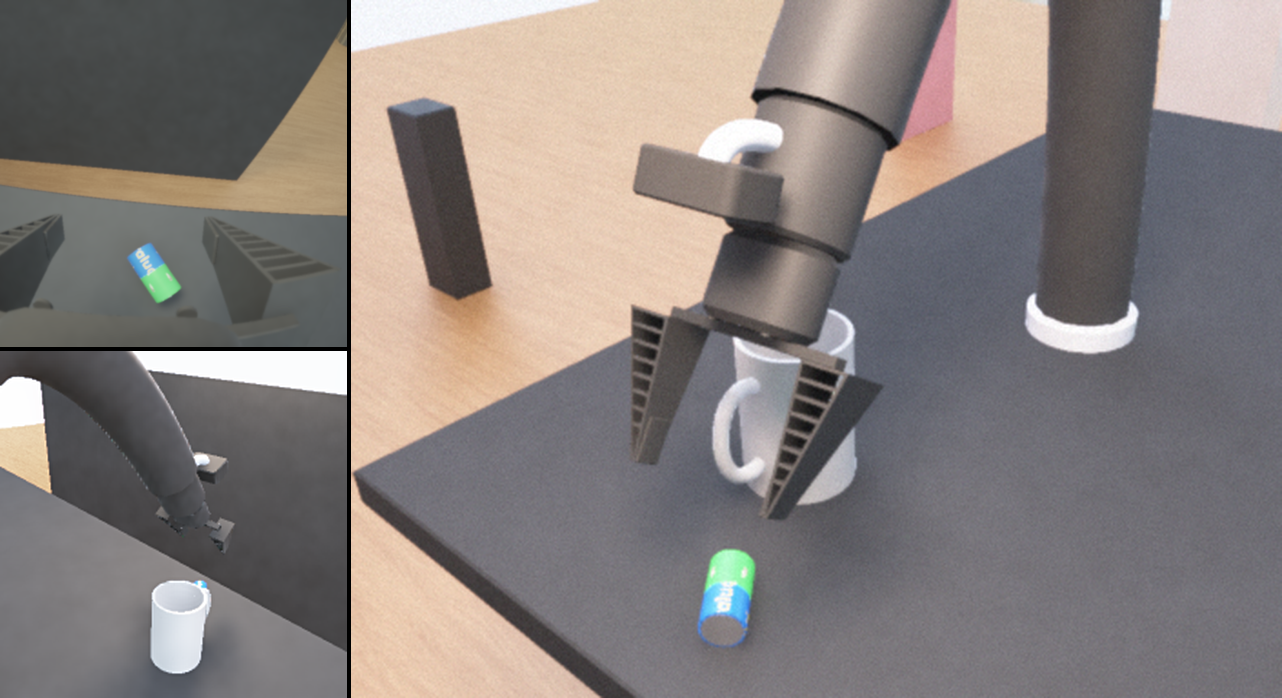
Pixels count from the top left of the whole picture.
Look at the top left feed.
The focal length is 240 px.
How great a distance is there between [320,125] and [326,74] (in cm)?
54.7

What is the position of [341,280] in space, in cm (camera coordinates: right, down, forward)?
(20.5, 12.7, 22.6)

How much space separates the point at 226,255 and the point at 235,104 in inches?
21.23

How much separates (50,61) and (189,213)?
46.4 cm

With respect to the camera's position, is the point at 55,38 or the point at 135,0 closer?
the point at 135,0

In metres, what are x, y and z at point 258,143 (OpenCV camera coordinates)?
(0.266, -0.094, 0.727)

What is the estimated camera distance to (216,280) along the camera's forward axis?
0.221 metres

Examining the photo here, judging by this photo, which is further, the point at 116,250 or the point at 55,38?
the point at 55,38

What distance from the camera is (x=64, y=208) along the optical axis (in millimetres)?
237

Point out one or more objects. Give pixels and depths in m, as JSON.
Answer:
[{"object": "battery", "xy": [153, 273], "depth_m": 0.196}]

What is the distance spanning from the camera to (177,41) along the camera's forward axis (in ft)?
1.386

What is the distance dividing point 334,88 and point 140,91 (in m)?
1.470

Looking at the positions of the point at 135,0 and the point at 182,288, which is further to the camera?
the point at 135,0

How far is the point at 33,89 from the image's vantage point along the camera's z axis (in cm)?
54.1

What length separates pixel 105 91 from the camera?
557 millimetres

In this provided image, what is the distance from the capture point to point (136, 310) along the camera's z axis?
0.203 m

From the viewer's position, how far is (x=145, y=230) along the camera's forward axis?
0.237 m

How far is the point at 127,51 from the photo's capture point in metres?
0.447
